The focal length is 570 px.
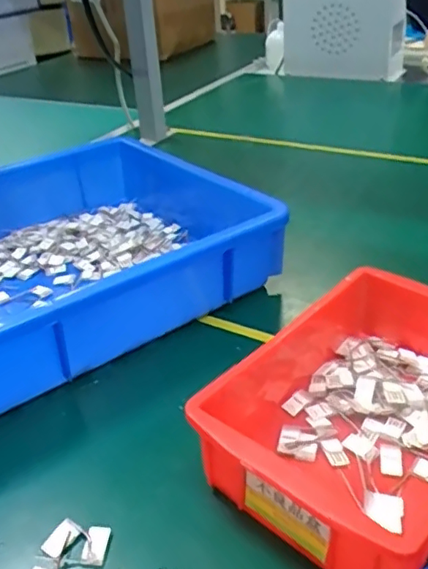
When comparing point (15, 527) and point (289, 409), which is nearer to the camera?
point (15, 527)

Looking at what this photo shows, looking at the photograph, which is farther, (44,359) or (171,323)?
(171,323)

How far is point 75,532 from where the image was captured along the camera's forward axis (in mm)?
314

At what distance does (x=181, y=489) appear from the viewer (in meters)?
0.34

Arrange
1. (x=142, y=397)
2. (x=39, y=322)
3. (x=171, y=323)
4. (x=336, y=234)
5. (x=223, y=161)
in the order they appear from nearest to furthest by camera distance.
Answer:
(x=39, y=322) < (x=142, y=397) < (x=171, y=323) < (x=336, y=234) < (x=223, y=161)

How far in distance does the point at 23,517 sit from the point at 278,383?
172 mm

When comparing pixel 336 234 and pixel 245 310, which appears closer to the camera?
pixel 245 310

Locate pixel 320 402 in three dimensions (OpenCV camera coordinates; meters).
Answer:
(0.070, 0.077, 0.379)

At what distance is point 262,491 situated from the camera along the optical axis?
308 mm

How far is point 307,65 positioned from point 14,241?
69.6 cm

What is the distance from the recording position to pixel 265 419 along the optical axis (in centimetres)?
37.2

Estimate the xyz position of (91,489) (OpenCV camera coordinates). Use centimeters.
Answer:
(-7.1, 11.9, 33.7)

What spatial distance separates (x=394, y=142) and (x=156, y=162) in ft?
2.11

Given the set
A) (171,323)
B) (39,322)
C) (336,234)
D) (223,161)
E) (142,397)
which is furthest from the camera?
(223,161)

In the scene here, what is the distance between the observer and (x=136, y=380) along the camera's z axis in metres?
0.41

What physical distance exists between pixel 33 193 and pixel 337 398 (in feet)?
1.25

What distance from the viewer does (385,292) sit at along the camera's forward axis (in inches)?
16.10

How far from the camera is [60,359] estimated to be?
0.39 meters

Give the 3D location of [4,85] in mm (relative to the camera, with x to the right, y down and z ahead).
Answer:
(-390, -369, 1036)

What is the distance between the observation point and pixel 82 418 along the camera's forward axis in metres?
0.39

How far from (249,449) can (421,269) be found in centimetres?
33.6

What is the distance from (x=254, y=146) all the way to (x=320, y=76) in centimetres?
34.0

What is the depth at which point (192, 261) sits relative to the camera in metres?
0.42
